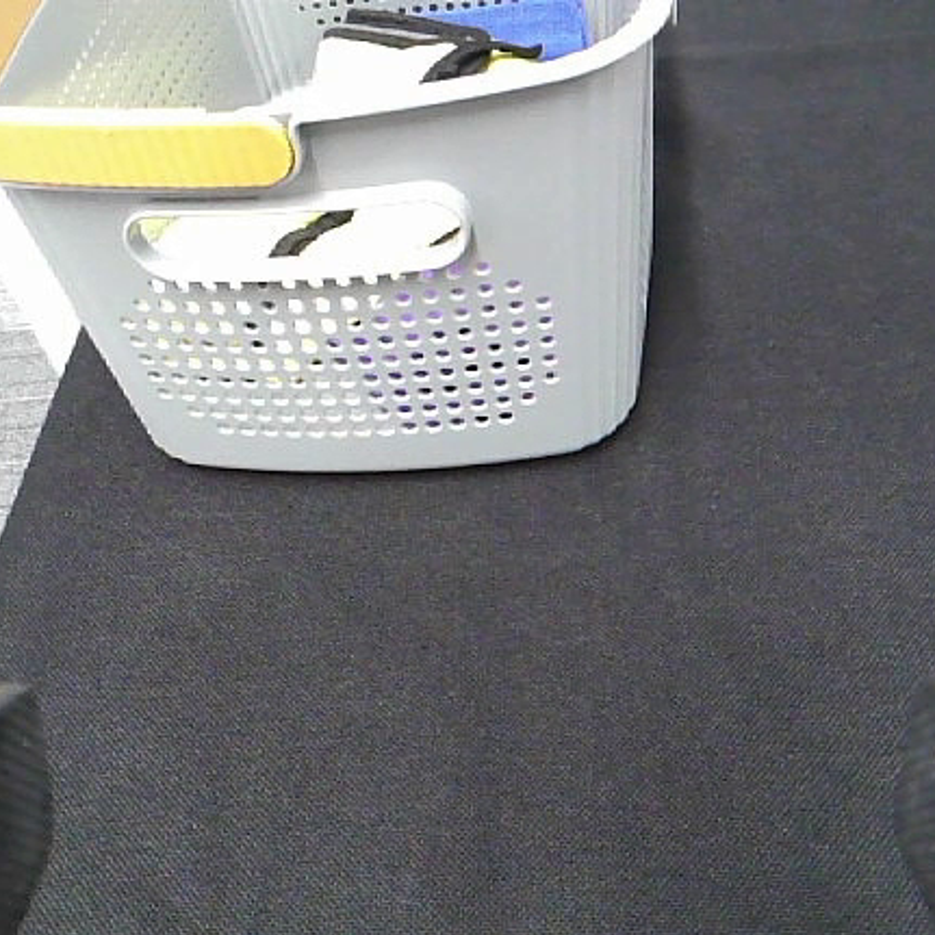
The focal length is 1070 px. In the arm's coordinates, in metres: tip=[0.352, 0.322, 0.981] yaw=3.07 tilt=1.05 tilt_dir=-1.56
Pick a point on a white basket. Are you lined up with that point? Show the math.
White basket: pixel (484, 346)
Going straight down, the gripper lands: below the image
Error right in the image ≈ -0.015 m
Error up in the image ≈ 0.234 m
Image right, in the arm's axes = (cos(yaw), sin(yaw)) = (cos(3.07), sin(3.07)) = (-0.997, 0.072)
Image up, in the arm's axes = (-sin(yaw), cos(yaw)) = (-0.072, -0.997)
Move = error right × image right + error up × image up = -0.015 × (-0.997, 0.072) + 0.234 × (-0.072, -0.997) = (-0.002, -0.234) m
Target = tip + move = (0.352, 0.322) + (-0.002, -0.234) = (0.350, 0.088) m
Length of the move = √((-0.002)² + (-0.234)²) = 0.234 m
Lined up (within 0.02 m)? 0.234 ≥ 0.02, so no
